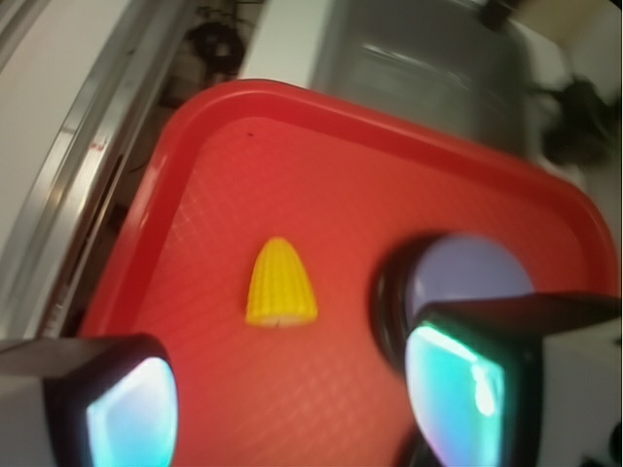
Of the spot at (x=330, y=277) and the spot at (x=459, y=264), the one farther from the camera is the spot at (x=330, y=277).
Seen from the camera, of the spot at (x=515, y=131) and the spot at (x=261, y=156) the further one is the spot at (x=515, y=131).
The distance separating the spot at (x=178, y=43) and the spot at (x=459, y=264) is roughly 20.4 centimetres.
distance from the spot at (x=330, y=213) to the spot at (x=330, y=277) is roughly 3.6 centimetres
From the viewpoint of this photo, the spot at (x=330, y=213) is 18.0 centimetres away.
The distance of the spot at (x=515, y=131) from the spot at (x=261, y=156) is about 18.7 centimetres.
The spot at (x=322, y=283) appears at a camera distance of 16.8 centimetres.
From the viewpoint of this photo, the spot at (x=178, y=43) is 19.1 centimetres away.
